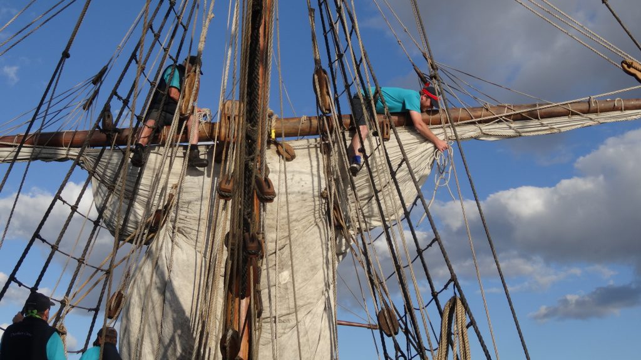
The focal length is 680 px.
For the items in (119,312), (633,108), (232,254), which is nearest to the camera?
(232,254)

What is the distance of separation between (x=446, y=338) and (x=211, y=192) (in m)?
3.25

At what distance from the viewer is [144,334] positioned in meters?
6.84

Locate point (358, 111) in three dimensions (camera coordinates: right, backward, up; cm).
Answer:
(44, -797, 81)

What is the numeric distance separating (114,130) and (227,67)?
6.64 ft

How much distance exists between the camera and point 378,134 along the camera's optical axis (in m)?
7.45

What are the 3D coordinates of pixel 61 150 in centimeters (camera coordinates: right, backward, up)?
(-323, -846, 37)

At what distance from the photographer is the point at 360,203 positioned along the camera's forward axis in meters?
8.17

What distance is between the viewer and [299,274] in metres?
7.26

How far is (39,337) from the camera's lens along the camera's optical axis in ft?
13.2

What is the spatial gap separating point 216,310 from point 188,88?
265 centimetres

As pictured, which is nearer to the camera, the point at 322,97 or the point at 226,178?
the point at 226,178

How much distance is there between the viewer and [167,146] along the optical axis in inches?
285

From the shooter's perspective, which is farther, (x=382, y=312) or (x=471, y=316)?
(x=382, y=312)

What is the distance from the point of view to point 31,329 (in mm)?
4023

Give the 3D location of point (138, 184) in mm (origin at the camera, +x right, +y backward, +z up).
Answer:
(-2102, -7820, -54)

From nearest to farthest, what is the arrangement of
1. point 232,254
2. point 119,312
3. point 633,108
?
point 232,254
point 119,312
point 633,108

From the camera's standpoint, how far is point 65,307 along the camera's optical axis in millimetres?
6930

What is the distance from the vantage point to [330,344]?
275 inches

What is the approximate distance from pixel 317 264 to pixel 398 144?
1615 mm

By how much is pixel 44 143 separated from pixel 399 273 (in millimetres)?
4762

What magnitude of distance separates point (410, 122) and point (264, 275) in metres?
2.71
